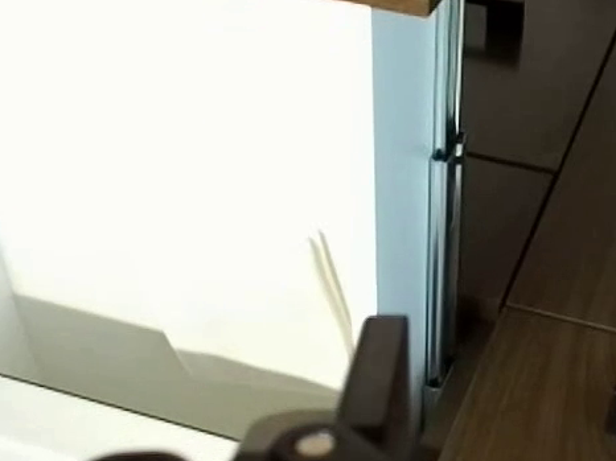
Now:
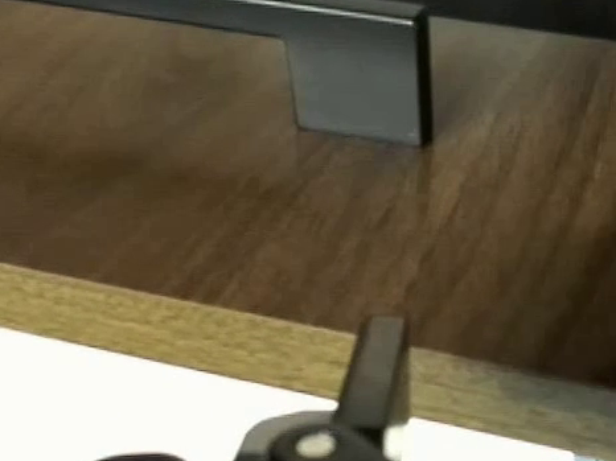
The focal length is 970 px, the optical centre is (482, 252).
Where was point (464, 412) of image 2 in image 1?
out of view
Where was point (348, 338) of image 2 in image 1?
out of view
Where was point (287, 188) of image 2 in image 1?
out of view
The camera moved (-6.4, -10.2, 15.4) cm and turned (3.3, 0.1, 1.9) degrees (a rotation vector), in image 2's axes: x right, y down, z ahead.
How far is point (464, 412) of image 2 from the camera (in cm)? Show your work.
Match in image 1: out of view, so can't triangulate
Depth ≈ 18.2 cm
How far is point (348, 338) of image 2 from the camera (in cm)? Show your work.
Match in image 1: out of view, so can't triangulate
Depth ≈ 18.1 cm
